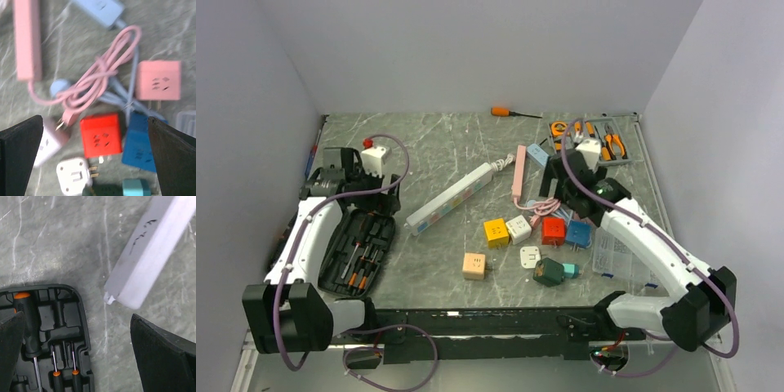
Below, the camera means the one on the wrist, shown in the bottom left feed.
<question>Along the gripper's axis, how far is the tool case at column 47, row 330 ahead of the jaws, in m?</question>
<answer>About 0.044 m</answer>
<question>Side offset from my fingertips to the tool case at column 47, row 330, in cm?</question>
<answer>Left by 5.1 cm</answer>
